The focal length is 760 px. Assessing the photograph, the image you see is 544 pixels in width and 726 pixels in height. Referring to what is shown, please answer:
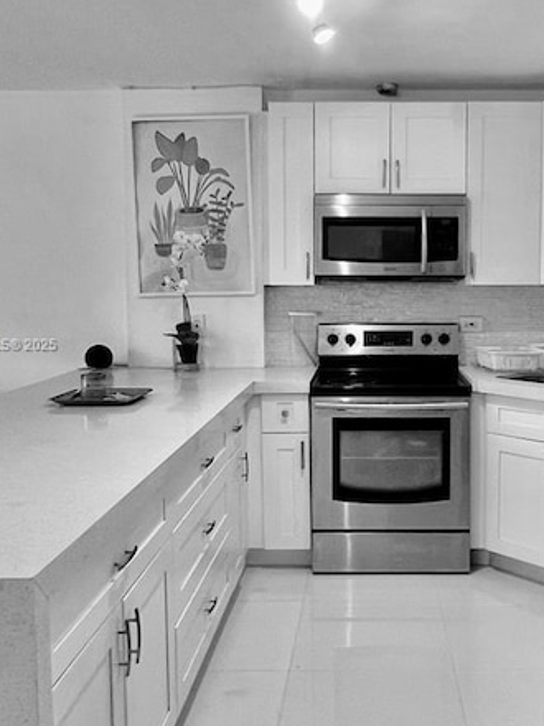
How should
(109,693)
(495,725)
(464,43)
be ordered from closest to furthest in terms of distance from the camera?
(109,693) → (495,725) → (464,43)

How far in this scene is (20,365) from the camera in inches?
170

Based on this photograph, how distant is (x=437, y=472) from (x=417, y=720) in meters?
1.36

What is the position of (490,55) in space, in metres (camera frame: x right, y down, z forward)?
(1.00, -1.40, 3.34)

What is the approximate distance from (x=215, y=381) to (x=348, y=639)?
1.27 metres

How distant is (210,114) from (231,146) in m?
0.19

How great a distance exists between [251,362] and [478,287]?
1.30 meters

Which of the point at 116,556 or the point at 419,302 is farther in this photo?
the point at 419,302

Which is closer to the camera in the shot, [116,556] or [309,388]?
[116,556]

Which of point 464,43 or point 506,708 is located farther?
point 464,43

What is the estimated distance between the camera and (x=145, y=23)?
3033 millimetres

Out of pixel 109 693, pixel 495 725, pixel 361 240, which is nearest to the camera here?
pixel 109 693

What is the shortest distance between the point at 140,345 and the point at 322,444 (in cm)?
119

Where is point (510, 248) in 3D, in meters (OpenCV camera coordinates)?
(1.22, -0.59, 3.77)

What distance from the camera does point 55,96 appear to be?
13.6 ft

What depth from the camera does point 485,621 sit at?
3057mm

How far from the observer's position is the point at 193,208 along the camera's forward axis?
399 centimetres

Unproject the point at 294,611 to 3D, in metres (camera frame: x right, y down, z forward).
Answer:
(0.10, 1.05, 3.26)

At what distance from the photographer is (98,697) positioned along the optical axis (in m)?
1.65

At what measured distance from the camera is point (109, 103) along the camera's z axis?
412cm

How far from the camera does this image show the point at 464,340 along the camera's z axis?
161 inches

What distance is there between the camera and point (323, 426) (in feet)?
11.8

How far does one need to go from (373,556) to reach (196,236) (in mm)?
1837
